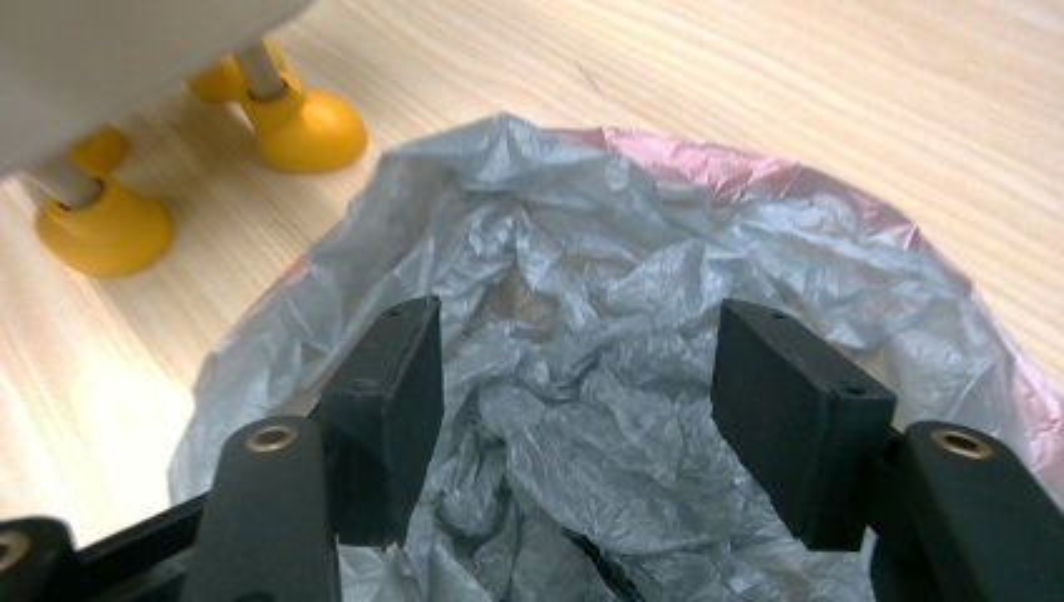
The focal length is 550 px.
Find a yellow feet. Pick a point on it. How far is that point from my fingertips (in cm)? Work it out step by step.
Where the fingertips would meet: pixel (574, 332), depth: about 11.2 cm
Yellow feet: pixel (109, 237), depth: about 19.4 cm
Forward = object depth - fingertip depth = 19.4 - 11.2 = 8.2 cm
Right of the fingertips: about -16.0 cm
Down from the fingertips: about -2.9 cm
Distance = sqrt(forward^2 + right^2 + down^2) = sqrt(8.2^2 + (-16.0)^2 + (-2.9)^2) = 18.2 cm
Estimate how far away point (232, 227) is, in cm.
21.7
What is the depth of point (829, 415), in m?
0.071
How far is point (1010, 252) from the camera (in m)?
0.205
